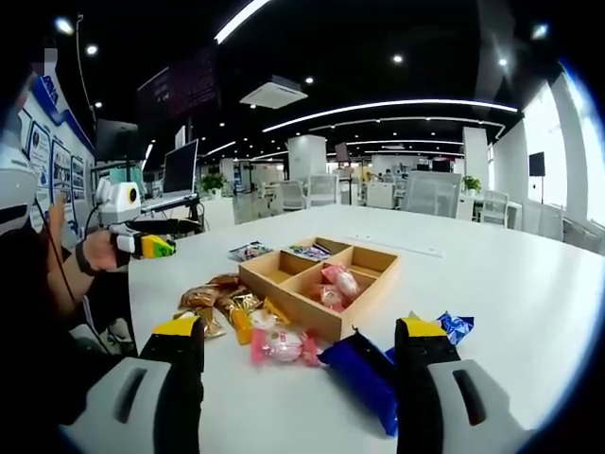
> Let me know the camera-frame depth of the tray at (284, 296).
Roughly 0.243 meters from the viewpoint.
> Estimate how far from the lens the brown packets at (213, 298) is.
About 0.275 meters from the camera.
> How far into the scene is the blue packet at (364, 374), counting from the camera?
The camera is 0.123 meters from the blue packet at (364, 374).
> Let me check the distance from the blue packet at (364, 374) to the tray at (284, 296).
0.143 meters
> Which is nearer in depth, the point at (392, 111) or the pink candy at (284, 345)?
That's the pink candy at (284, 345).
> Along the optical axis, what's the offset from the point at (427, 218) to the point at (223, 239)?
Approximately -0.188 meters.
